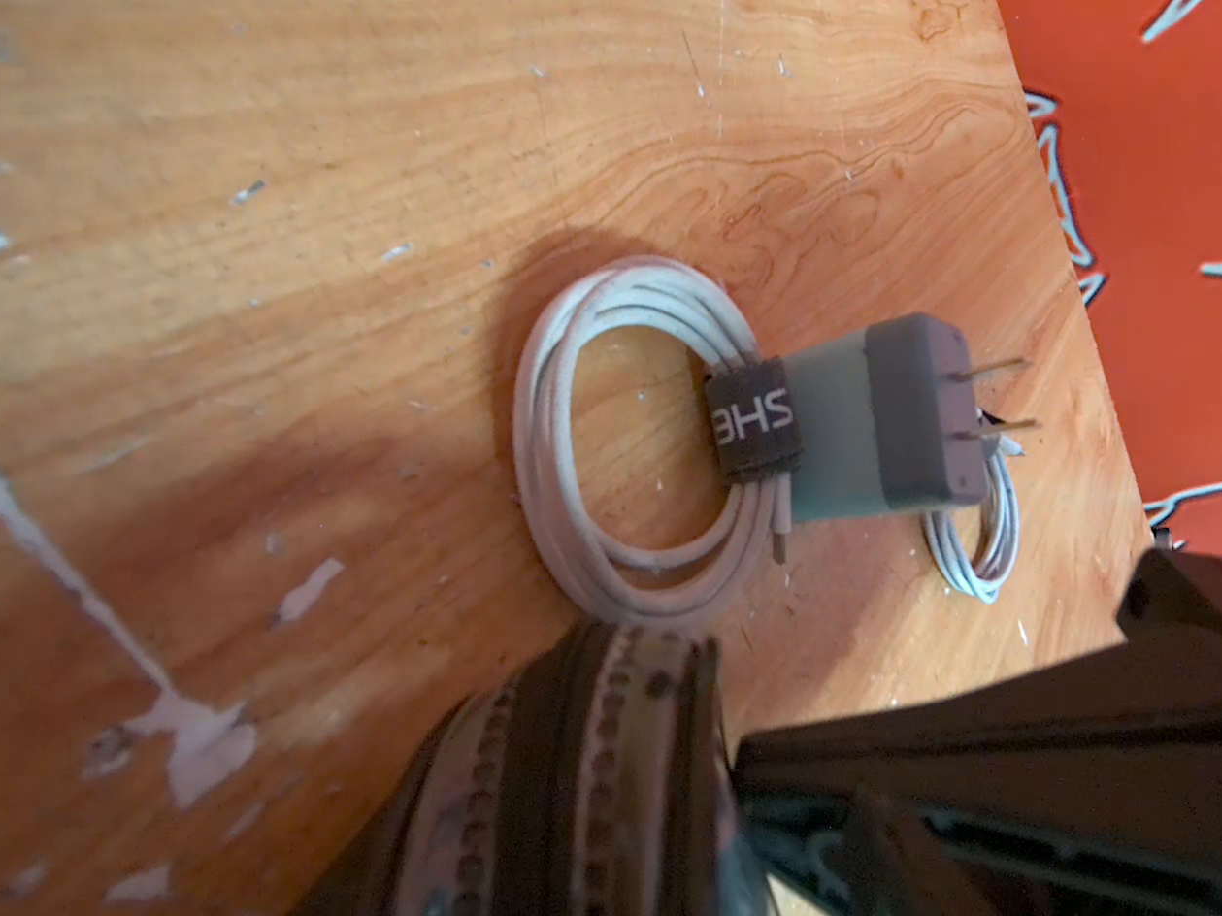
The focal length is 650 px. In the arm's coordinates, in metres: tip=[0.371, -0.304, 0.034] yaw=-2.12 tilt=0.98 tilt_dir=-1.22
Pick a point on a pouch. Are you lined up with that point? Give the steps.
Pouch: pixel (583, 834)
Going straight down, the gripper lands at: (641, 808)
Offset right in the picture: about -0.025 m
Offset up in the picture: about 0.005 m (measured in the arm's xy plane; from this camera angle, the point appears below the landing spot)
Picture right, in the arm's axes = (cos(yaw), sin(yaw)) = (cos(-2.12), sin(-2.12)) = (-0.522, -0.853)
Picture up, in the arm's axes = (-sin(yaw), cos(yaw)) = (0.853, -0.522)
Move = offset right * picture right + offset up * picture up = -0.025 * (-0.522, -0.853) + 0.005 * (0.853, -0.522) = (0.017, 0.019) m
New position = tip + move = (0.371, -0.304) + (0.017, 0.019) = (0.388, -0.285) m
Distance to move = sqrt(0.017^2 + 0.019^2) = 0.025 m
Lined up (within 0.02 m)? 0.025 >= 0.02, so no
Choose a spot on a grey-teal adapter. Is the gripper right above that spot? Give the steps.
Grey-teal adapter: pixel (888, 419)
Going straight down, the gripper lands at: (641, 808)
Offset right in the picture: about 0.064 m
Offset up in the picture: about 0.064 m
Picture right, in the arm's axes = (cos(yaw), sin(yaw)) = (cos(-2.12), sin(-2.12)) = (-0.522, -0.853)
Picture up, in the arm's axes = (-sin(yaw), cos(yaw)) = (0.853, -0.522)
Move = offset right * picture right + offset up * picture up = 0.064 * (-0.522, -0.853) + 0.064 * (0.853, -0.522) = (0.021, -0.088) m
New position = tip + move = (0.371, -0.304) + (0.021, -0.088) = (0.392, -0.392) m
Distance to move = sqrt(0.021^2 + (-0.088)^2) = 0.090 m
Lined up (within 0.02 m)? 0.090 >= 0.02, so no
